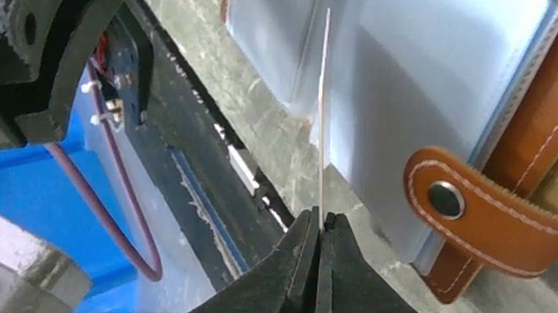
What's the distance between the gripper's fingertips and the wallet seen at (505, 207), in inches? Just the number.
2.0
